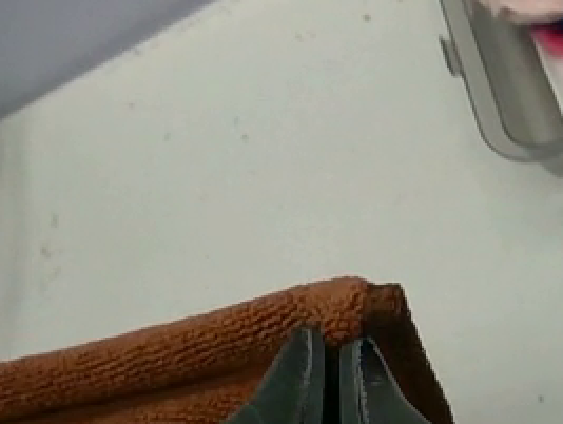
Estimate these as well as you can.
Input: From the camera, how far is the surface at (x=370, y=306)? I need it in metres. Tell me briefly.
Output: The camera is 0.142 meters from the surface at (x=370, y=306).
Input: From the camera, how far is the surface at (x=477, y=171)? I need it in metres. Tell me briefly.
Output: The camera is 0.640 meters from the surface at (x=477, y=171).
Input: From the camera, how far is the surface at (x=100, y=420)? I need it in metres. Tell me briefly.
Output: The camera is 0.172 meters from the surface at (x=100, y=420).
Input: From the camera, how far is the surface at (x=549, y=91)? I need it in metres. Tell me briefly.
Output: The camera is 0.627 meters from the surface at (x=549, y=91).
Input: From the camera, how far is the surface at (x=403, y=150)? I need it in metres. Tell me briefly.
Output: The camera is 0.692 meters from the surface at (x=403, y=150).
Input: From the camera, how far is the surface at (x=308, y=74)? I need it in metres. Tell me briefly.
Output: The camera is 0.798 meters from the surface at (x=308, y=74).
Input: Tell me the distance from the camera to the surface at (x=498, y=403). I need it in metres. Tell me briefly.
Output: 0.550 meters from the camera.
